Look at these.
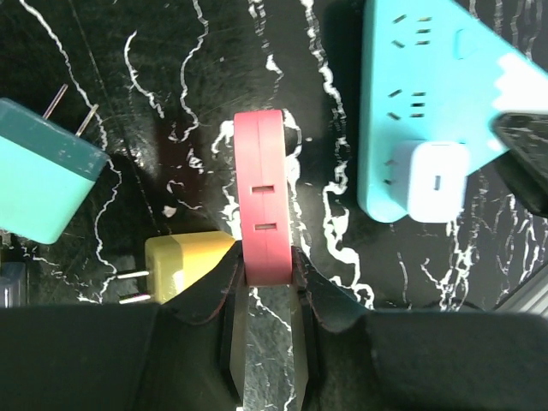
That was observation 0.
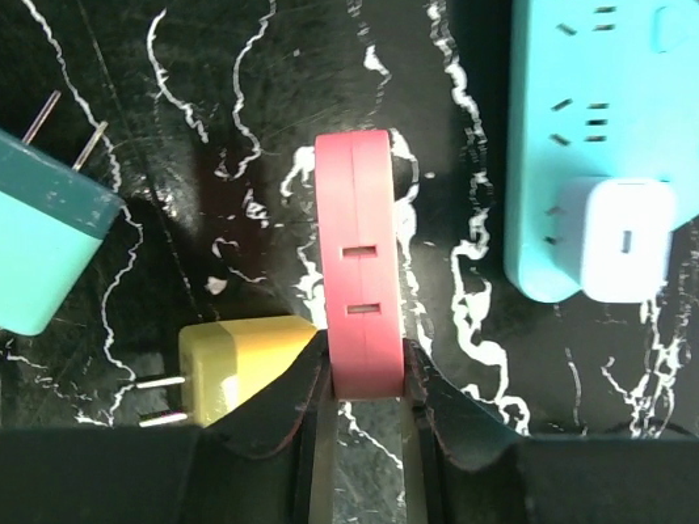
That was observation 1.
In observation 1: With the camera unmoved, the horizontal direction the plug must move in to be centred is right.
